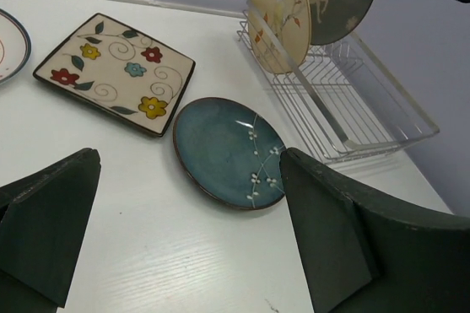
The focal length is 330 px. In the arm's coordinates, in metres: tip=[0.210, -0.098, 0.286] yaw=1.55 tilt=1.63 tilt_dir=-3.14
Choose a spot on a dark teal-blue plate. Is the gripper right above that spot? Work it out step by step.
Dark teal-blue plate: at (229, 152)
Where the gripper would land: (93, 301)
Gap right in the picture: about 0.168 m
Gap up in the picture: about 0.234 m
Picture right, in the arm's axes = (cos(yaw), sin(yaw)) = (cos(1.55), sin(1.55)) = (0.021, 1.000)
Picture up, in the arm's axes = (-sin(yaw), cos(yaw)) = (-1.000, 0.021)
Move = gap right * picture right + gap up * picture up = 0.168 * (0.021, 1.000) + 0.234 * (-1.000, 0.021) = (-0.230, 0.173) m
Goal = tip + move = (0.210, -0.098) + (-0.230, 0.173) = (-0.020, 0.075) m
Length of the move = sqrt((-0.230)^2 + 0.173^2) = 0.288 m
Lined up (within 0.02 m)? 0.288 >= 0.02, so no
